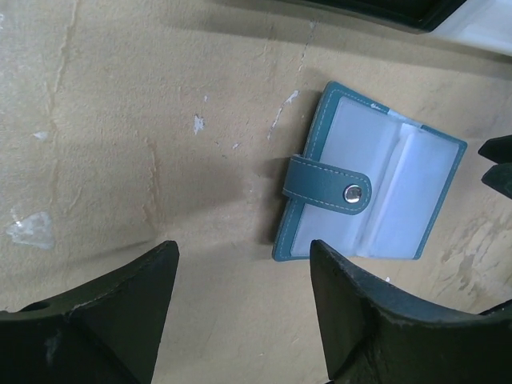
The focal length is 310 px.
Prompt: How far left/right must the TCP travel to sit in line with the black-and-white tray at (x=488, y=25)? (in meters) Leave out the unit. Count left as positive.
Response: -0.130

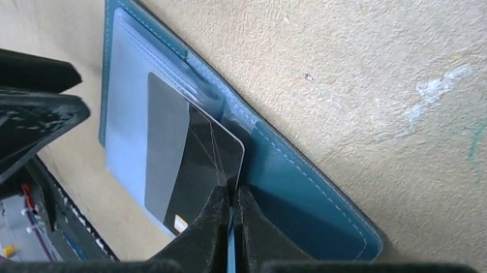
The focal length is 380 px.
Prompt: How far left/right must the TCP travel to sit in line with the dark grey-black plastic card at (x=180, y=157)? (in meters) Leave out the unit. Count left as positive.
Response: 0.022

